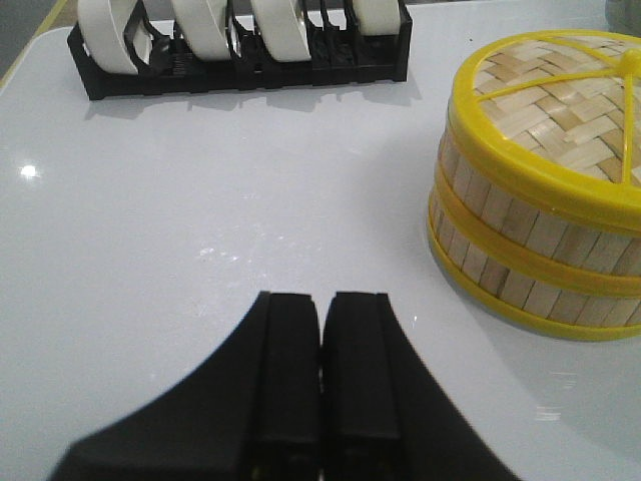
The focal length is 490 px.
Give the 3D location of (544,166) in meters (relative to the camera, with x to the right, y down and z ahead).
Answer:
(0.134, -0.031, 0.297)

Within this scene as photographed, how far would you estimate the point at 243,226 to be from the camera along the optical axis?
0.452 m

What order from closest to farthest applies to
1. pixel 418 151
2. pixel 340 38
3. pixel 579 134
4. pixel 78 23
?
pixel 579 134
pixel 418 151
pixel 78 23
pixel 340 38

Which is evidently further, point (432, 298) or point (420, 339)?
point (432, 298)

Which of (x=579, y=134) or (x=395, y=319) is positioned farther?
(x=579, y=134)

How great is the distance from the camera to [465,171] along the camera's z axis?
349 mm

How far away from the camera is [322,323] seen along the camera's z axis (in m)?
0.386

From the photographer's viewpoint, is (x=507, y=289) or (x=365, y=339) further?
(x=507, y=289)

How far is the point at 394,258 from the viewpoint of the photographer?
428 mm

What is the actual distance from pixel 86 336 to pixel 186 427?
0.358 metres

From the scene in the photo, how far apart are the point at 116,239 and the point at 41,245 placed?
2.66 inches

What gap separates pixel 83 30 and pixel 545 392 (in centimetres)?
58.7

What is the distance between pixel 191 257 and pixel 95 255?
0.283ft

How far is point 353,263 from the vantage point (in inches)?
16.69

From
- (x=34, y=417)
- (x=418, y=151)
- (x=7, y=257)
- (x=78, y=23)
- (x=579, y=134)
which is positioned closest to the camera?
(x=579, y=134)

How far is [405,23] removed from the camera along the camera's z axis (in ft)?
1.935

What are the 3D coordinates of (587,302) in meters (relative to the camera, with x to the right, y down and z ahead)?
(0.182, 0.057, 0.339)

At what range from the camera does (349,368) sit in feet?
0.286

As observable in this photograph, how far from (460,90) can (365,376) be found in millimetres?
315

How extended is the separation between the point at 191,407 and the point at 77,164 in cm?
52.2

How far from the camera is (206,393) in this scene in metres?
0.076

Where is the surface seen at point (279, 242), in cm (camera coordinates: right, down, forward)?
(-3.7, 2.1, 43.9)

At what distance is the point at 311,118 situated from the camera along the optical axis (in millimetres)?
581
